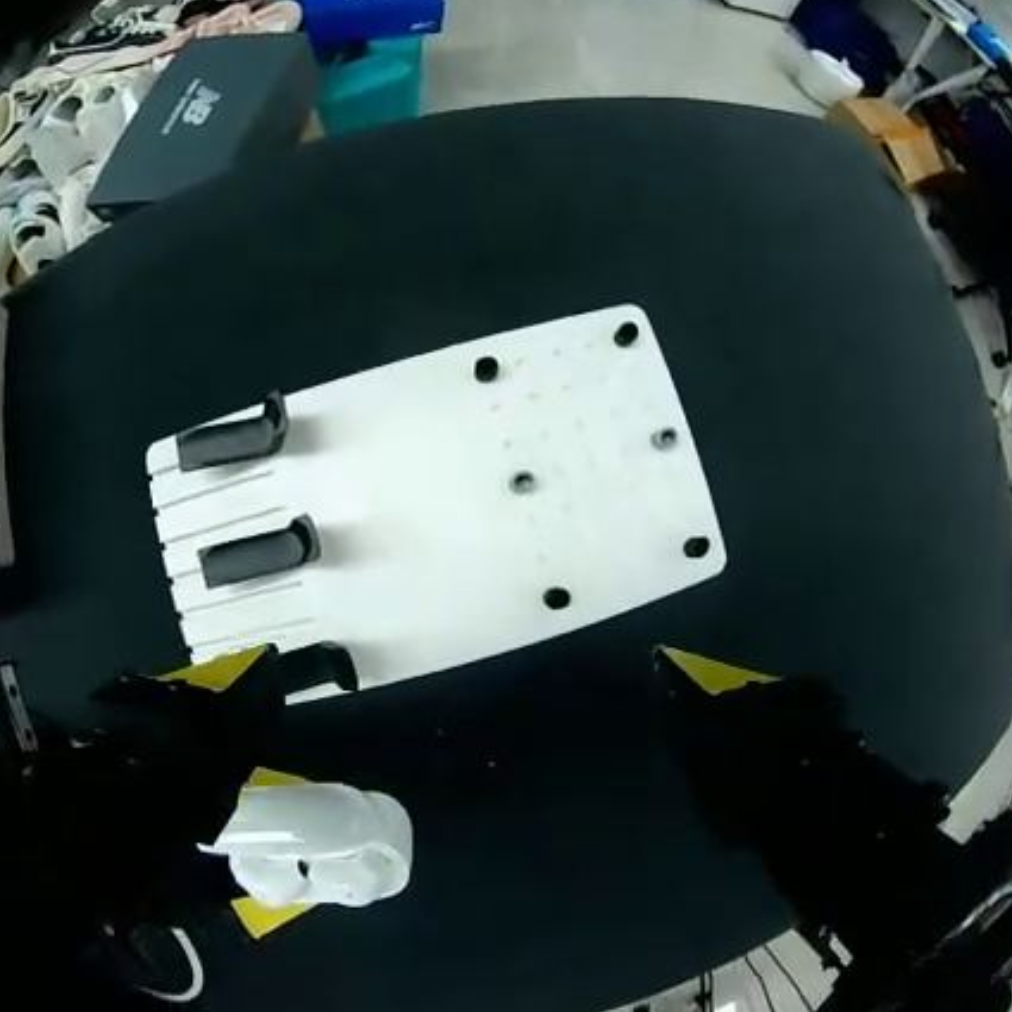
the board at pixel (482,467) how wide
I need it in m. Roughly 0.160 meters.
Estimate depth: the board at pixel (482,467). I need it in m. Roughly 0.252 meters.
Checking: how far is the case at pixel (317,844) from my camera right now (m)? Roughly 0.087 meters.
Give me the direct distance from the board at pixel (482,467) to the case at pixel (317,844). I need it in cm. Roughly 19.0 centimeters.
